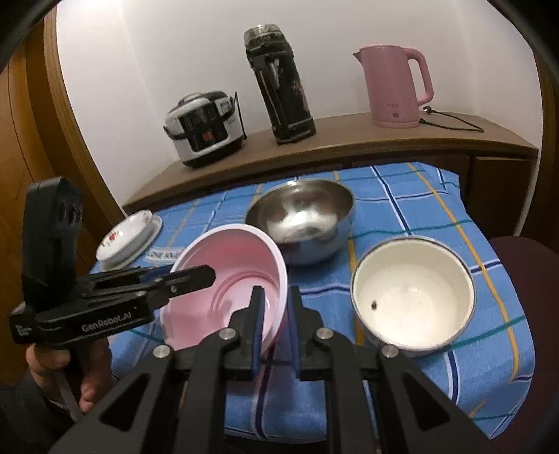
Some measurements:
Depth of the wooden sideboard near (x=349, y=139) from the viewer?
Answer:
Approximately 41.0 centimeters.
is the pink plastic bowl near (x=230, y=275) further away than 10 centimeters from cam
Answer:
Yes.
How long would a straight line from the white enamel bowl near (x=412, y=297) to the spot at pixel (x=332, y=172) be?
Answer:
Approximately 30.0 centimeters.
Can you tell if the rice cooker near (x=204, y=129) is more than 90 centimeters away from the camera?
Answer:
No.
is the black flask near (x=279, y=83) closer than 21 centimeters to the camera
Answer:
No.
